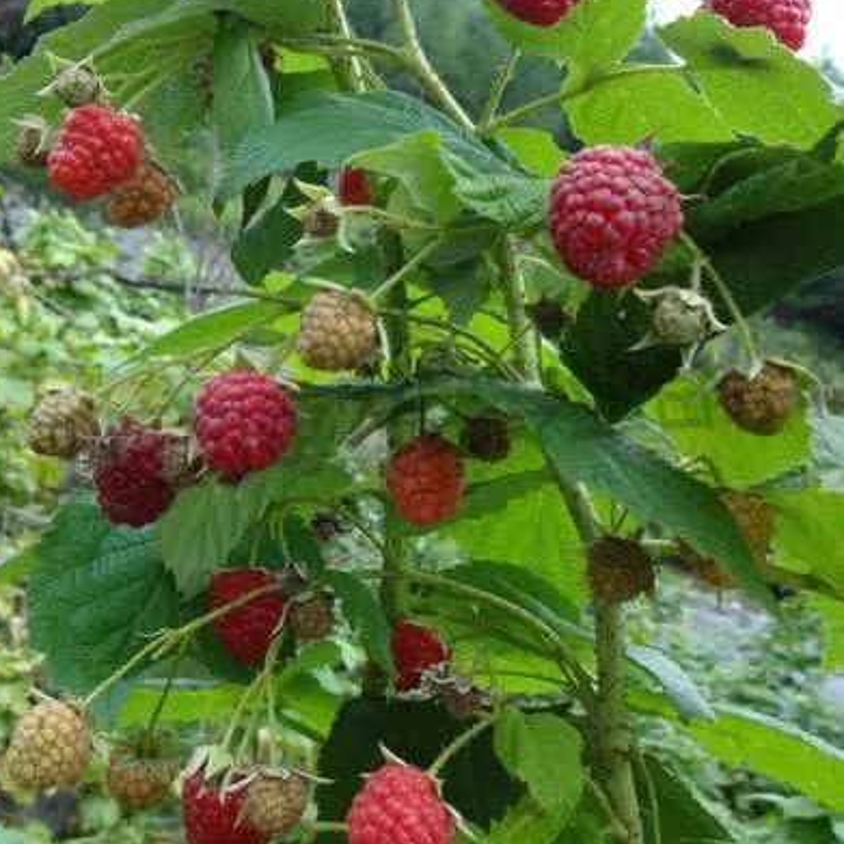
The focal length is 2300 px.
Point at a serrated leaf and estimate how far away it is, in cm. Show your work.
Pixel: (348, 137)
Edges: (238, 147), (493, 152)
Size in the image = √((493 - 238)² + (152 - 147)²) = 255 px
Actual size ≈ 4.2 cm
Depth = focal length · actual size / size in the image = 2300 · 4.2 / 255 = 37.9 cm
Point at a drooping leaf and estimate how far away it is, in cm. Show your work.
Pixel: (96, 594)
Edges: (85, 691), (93, 501)
Size in the image = √((93 - 85)² + (691 - 501)²) = 190 px
Actual size ≈ 3.4 cm
Depth = focal length · actual size / size in the image = 2300 · 3.4 / 190 = 41.2 cm
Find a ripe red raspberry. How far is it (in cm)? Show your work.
Pixel: (611, 214)
Edges: (607, 286), (618, 147)
Size in the image = √((618 - 607)² + (286 - 147)²) = 139 px
Actual size ≈ 2.1 cm
Depth = focal length · actual size / size in the image = 2300 · 2.1 / 139 = 34.7 cm
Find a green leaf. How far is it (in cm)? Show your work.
Pixel: (627, 473)
Edges: (441, 383), (769, 594)
Size in the image = √((769 - 441)² + (594 - 383)²) = 390 px
Actual size ≈ 6.1 cm
Depth = focal length · actual size / size in the image = 2300 · 6.1 / 390 = 36.0 cm
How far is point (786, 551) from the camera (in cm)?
38.7
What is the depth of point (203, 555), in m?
0.394
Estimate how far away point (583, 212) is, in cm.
34.4
